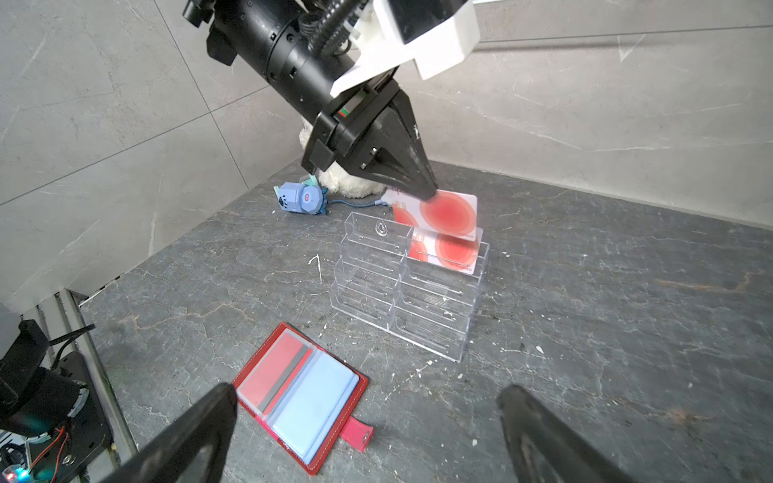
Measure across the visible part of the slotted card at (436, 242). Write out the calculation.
Actual size ≈ 8.5 cm
Edge pixels: (412, 237), (478, 252)
Apparent size = √((478 − 412)² + (252 − 237)²) = 68 px
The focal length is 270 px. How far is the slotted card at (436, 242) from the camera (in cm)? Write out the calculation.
Distance = focal length × actual size ÷ apparent size = 270 × 8.5 ÷ 68 = 33.8 cm
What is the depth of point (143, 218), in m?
0.638
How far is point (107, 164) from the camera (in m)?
0.563
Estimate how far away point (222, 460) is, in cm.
7.9
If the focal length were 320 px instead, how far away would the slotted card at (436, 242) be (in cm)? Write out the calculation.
Distance = focal length × actual size ÷ apparent size = 320 × 8.5 ÷ 68 = 40.0 cm
